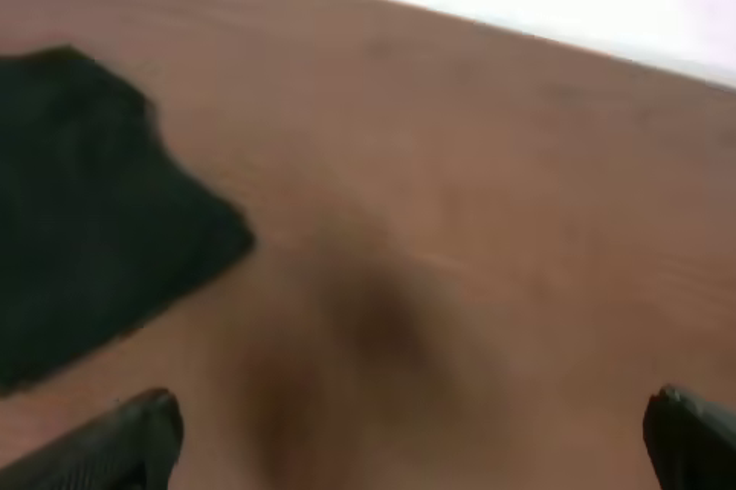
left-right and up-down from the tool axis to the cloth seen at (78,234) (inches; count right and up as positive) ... -7.3, -1.8
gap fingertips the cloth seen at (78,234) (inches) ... 10.2
